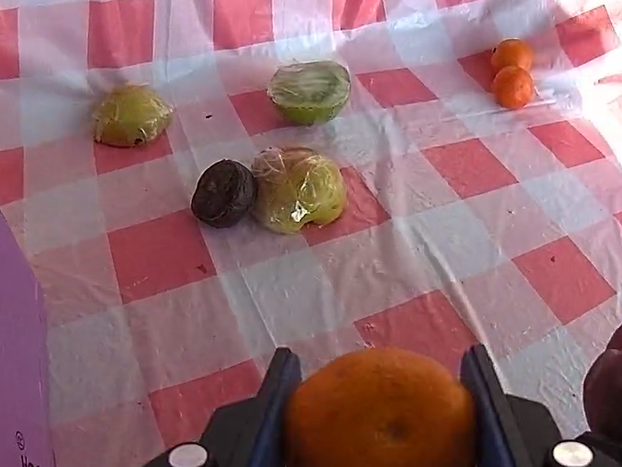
Query: If you slide a sheet of paper up over the printed photo from its bottom edge, which of the mandarin @ (378, 425) or the green fruit @ (310, 94) gets hidden first?
Result: the mandarin
Query: When a scanner sweeps this picture from top to bottom, does it reach the green fruit @ (310, 94) later than the mandarin @ (378, 425)?
Result: no
Query: Does the mandarin @ (378, 425) fall short of being as far from the camera as the green fruit @ (310, 94)?
Result: yes
